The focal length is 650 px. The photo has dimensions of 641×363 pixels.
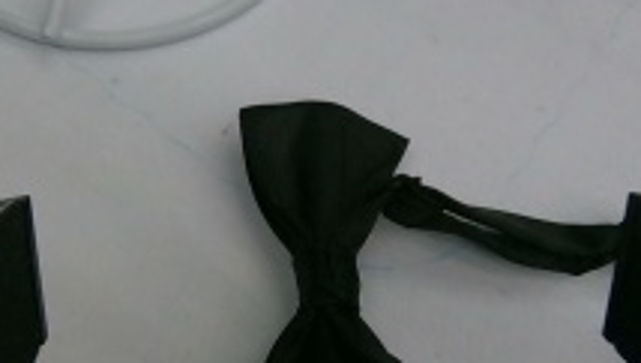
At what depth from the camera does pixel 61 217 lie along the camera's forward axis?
0.560 feet

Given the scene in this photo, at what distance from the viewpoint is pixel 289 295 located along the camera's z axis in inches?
6.67

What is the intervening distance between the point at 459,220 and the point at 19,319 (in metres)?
0.123

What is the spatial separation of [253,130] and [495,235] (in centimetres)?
7.1

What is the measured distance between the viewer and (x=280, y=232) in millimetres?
173

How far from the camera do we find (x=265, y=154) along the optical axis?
0.175 meters

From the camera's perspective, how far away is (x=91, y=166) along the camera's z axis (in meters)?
0.179

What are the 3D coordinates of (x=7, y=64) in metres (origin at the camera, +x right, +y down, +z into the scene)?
(-0.096, -0.036, 0.191)

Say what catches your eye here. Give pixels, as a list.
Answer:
- black bow tie (324, 292)

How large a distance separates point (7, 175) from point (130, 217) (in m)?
0.037

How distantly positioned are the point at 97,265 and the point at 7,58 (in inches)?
2.97

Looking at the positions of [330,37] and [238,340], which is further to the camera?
[330,37]

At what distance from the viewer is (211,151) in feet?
0.611

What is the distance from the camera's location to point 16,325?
0.083 m

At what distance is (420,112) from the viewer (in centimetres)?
20.2

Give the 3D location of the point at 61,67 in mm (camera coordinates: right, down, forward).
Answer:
(-80, -35, 193)

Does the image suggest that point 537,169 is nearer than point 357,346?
No

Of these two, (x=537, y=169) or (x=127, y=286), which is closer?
(x=127, y=286)
